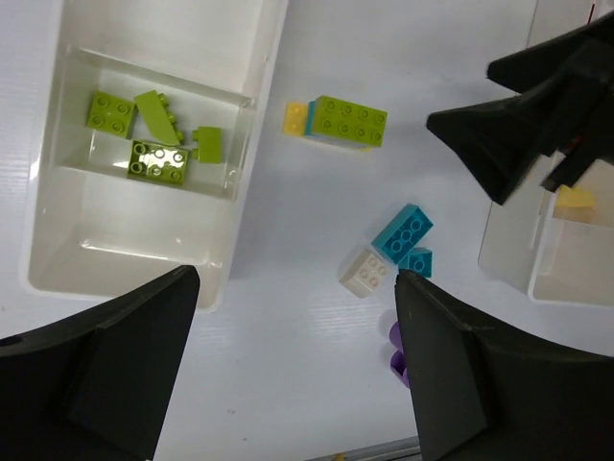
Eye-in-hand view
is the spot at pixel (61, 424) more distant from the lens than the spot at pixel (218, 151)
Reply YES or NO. NO
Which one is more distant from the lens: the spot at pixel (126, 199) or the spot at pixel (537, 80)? the spot at pixel (126, 199)
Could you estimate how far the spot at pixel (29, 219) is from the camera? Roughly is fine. about 0.25 metres
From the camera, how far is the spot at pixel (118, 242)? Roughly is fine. about 0.35 metres
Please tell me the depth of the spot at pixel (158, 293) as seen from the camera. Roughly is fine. about 0.11 metres
